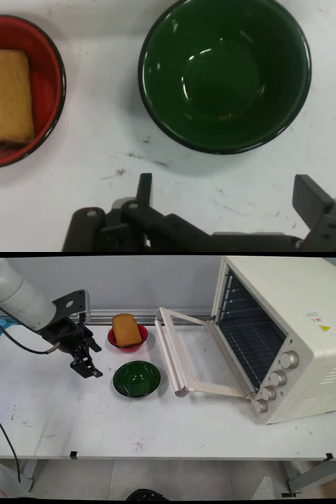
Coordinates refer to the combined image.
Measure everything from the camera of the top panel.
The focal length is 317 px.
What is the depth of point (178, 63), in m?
0.340
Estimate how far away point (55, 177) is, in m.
0.374
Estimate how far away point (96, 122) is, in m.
0.373
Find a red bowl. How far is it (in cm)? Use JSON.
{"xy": [49, 94], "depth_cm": 36.6}
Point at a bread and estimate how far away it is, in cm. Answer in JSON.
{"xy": [13, 94], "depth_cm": 34.9}
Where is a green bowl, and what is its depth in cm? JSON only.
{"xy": [225, 73], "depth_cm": 34.8}
